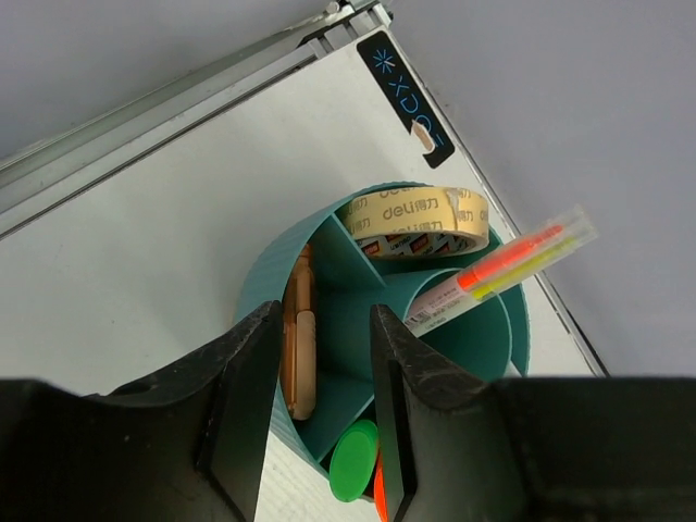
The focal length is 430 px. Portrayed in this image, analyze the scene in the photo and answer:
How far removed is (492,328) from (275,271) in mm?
102

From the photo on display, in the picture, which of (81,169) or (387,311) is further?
(81,169)

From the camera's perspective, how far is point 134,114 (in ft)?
0.877

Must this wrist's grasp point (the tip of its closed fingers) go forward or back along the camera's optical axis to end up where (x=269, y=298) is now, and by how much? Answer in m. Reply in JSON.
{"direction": "forward", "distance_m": 0.029}

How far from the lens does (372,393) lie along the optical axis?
0.582 feet

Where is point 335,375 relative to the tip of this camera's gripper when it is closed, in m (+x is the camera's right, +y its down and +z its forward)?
(0.003, 0.038, 0.060)

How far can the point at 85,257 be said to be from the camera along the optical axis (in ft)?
0.724

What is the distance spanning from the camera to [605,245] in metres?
0.353

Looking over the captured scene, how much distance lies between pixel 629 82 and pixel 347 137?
0.182 m

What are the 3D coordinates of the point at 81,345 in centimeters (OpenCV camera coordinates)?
(-13.2, 4.1, 21.6)

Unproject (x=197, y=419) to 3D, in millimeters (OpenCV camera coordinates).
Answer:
(-22, 24, 66)

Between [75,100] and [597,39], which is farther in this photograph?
[597,39]

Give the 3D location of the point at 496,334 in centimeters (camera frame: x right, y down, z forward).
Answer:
(7.2, 3.2, 19.5)

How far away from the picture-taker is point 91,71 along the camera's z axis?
21.2 cm

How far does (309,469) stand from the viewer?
0.872 feet

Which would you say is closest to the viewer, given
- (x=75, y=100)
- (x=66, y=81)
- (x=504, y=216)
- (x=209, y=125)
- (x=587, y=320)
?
(x=66, y=81)

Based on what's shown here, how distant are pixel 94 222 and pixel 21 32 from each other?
0.093 meters

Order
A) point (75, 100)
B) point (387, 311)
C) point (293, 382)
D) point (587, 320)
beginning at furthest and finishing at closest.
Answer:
1. point (587, 320)
2. point (75, 100)
3. point (293, 382)
4. point (387, 311)

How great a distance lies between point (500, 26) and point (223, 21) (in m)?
0.188

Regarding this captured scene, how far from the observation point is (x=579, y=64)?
0.278 m

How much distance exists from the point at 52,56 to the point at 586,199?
35.9 cm

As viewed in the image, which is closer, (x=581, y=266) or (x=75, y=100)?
(x=75, y=100)

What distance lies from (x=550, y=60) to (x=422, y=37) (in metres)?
0.105

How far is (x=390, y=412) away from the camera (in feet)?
0.282

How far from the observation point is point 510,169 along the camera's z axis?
369 millimetres

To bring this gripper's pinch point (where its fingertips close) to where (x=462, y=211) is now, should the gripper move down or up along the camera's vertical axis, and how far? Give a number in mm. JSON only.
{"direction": "up", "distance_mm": 38}

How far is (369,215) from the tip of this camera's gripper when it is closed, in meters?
0.050
